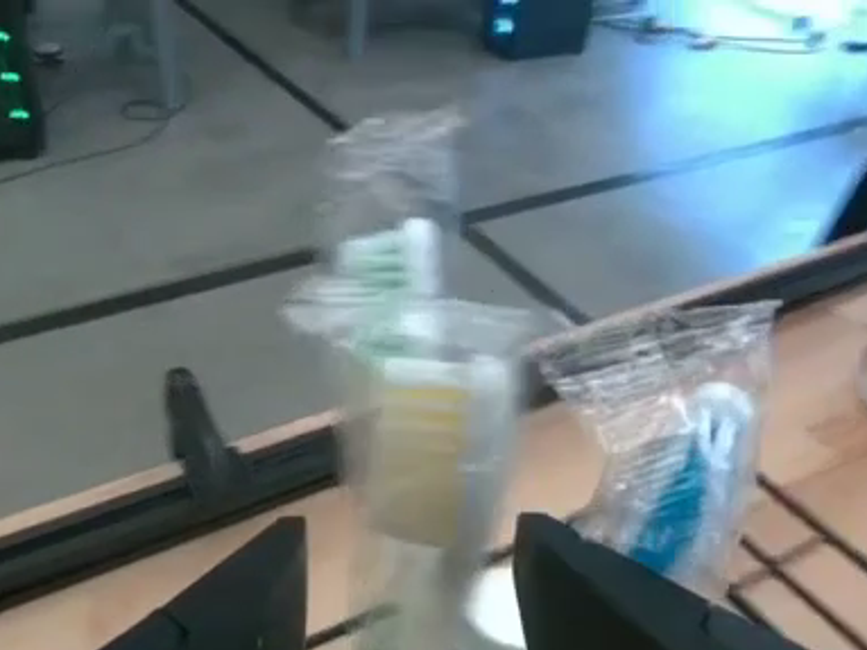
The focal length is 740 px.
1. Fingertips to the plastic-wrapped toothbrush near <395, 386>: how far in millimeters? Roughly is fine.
25 mm
